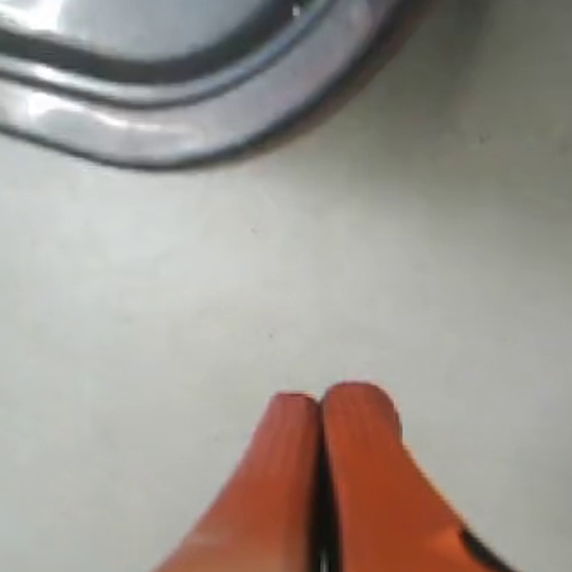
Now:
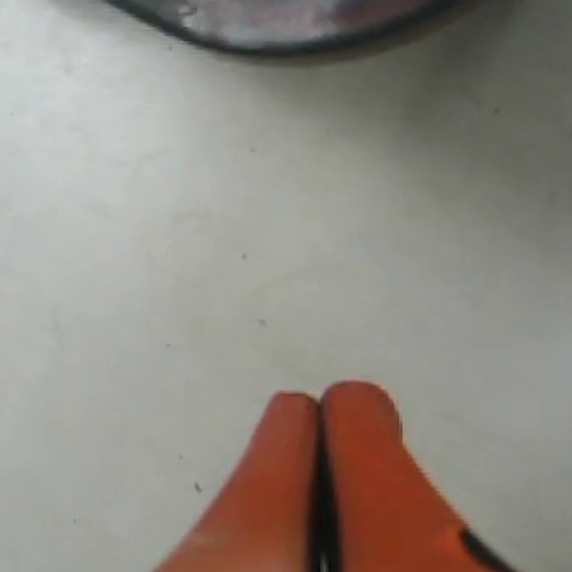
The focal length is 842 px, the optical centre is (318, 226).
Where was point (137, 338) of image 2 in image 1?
[186, 441]
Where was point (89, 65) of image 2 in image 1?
[91, 184]
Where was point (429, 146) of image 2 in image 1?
[425, 189]
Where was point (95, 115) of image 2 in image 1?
[104, 230]
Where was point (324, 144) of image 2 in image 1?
[324, 210]
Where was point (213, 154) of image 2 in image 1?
[221, 244]
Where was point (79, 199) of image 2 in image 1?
[106, 315]
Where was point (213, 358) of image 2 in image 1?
hidden
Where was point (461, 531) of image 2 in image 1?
on the gripper
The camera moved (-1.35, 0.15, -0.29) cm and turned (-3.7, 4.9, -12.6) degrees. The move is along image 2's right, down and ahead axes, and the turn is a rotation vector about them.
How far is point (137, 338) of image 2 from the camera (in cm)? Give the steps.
Same point in image 1: (186, 441)
Lens distortion: small
Without the rotation = (186, 441) rotated by (3.7, -4.9, 12.6) degrees = (75, 346)
Parallax in x = 75 − 137 = -62 px
Pixels from centre = 75 − 318 = -243 px
Depth = (focal length × move right − pixels from centre × move ahead) / parallax = (842 × (-1.35) − (-243) × (-0.29)) / (-62) = (-1136.7 − 70.47) / (-62) = -1207.17 / (-62) = 19.5 cm
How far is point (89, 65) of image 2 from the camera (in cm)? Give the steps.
Same point in image 1: (91, 184)
Lens distortion: small
Without the rotation = (91, 184) rotated by (3.7, -4.9, 12.6) degrees = (32, 69)
Parallax in x = 32 − 89 = -57 px
Pixels from centre = 32 − 318 = -286 px
Depth = (focal length × move right − pixels from centre × move ahead) / parallax = (842 × (-1.35) − (-286) × (-0.29)) / (-57) = (-1136.7 − 82.94) / (-57) = -1219.64 / (-57) = 21.4 cm
